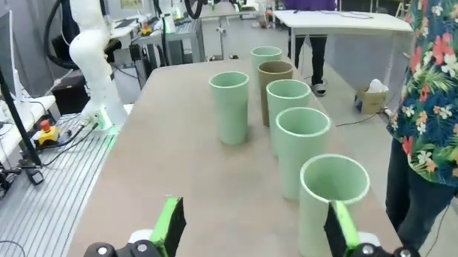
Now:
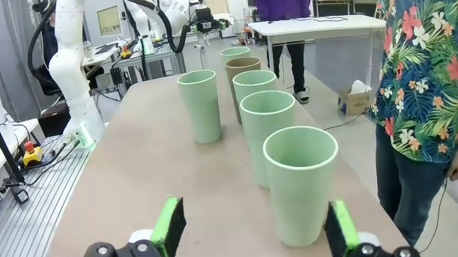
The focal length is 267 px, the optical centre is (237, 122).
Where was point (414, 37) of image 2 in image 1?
[444, 63]
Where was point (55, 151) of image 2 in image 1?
[72, 132]
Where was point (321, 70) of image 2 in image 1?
[339, 62]
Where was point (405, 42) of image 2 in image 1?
[434, 66]
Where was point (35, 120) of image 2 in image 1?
[52, 97]
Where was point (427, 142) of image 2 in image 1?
[443, 166]
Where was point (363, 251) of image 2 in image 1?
on the gripper
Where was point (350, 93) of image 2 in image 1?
[367, 91]
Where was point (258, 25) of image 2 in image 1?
[283, 15]
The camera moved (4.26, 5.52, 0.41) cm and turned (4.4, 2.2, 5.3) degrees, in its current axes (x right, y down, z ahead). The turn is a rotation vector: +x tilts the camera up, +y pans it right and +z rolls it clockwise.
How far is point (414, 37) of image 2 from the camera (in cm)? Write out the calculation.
In image 1: (444, 63)
Lens distortion: too large to triangulate
Depth by eye ≈ 50.4 cm
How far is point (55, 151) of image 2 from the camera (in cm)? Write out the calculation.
In image 1: (72, 132)
Lens distortion: too large to triangulate
Depth by eye ≈ 97.6 cm
